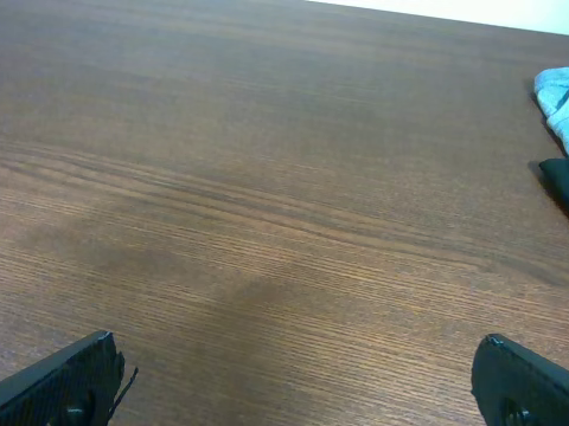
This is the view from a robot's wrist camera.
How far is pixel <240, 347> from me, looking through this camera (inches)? Estimated at 8.7 in.
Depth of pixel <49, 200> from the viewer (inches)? The camera is 11.6 in from pixel <49, 200>.
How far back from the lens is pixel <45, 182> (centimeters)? It's 30.6 cm away.
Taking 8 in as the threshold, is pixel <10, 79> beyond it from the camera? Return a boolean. true
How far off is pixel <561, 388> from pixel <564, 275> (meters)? Around 0.242 m, point to point.
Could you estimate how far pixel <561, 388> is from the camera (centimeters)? The camera is 6.5 cm from pixel <561, 388>.
